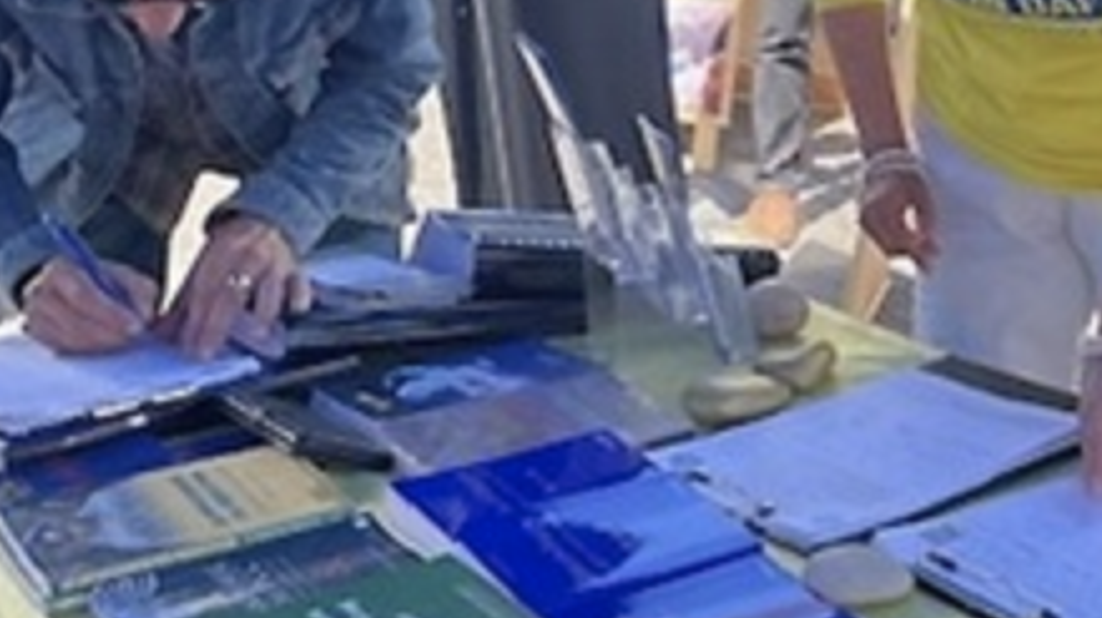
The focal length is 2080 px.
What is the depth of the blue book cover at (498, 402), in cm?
162.5
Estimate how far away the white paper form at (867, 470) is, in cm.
150.9
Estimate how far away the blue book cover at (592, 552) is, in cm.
133.8
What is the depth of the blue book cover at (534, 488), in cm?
144.8
